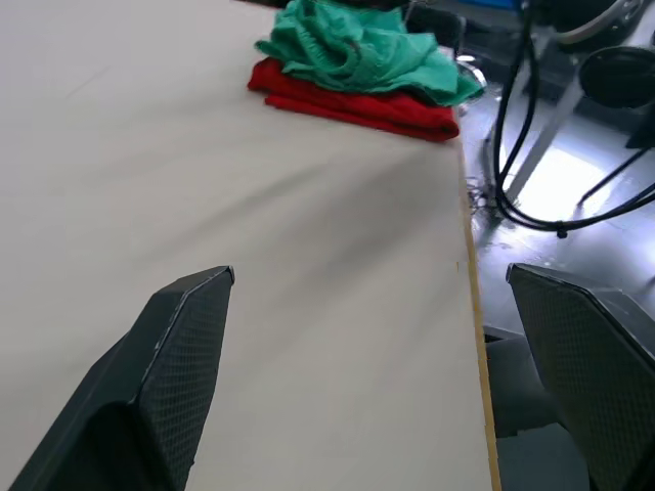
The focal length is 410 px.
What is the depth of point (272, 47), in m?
0.410
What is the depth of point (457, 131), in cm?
41.6
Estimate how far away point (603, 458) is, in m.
0.066
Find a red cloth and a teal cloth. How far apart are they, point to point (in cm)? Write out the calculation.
Red cloth: pixel (396, 113), depth ≈ 41.2 cm
Teal cloth: pixel (342, 48), depth ≈ 40.5 cm
Difference across the image ≈ 8.4 cm
Depth difference = 41.2 - 40.5 = 0.7 cm
Total distance = √(difference across the image² + depth difference²) = √(8.4² + 0.7²) = 8.4 cm
